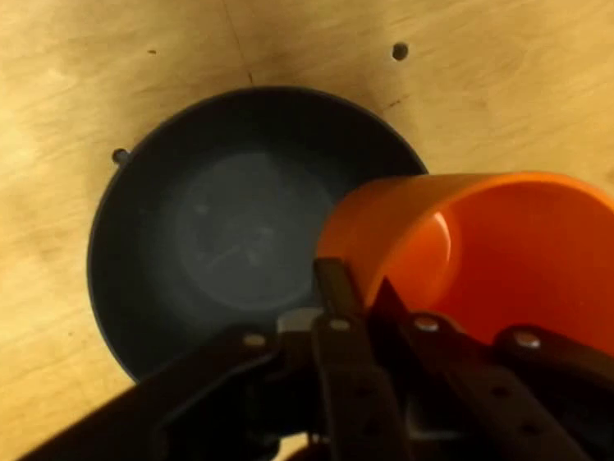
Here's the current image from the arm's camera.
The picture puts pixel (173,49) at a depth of 31.2 centimeters.
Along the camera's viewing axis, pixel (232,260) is 34.8 centimeters out.
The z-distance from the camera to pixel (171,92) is 31.9 centimeters.
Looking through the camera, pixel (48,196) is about 32.3 centimeters away.
